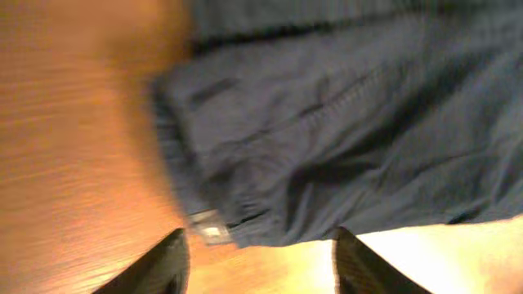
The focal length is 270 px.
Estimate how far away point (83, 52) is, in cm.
21.8
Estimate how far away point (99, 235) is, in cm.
24.2
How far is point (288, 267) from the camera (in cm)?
29.4
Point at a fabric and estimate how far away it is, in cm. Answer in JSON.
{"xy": [346, 127], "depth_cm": 28.7}
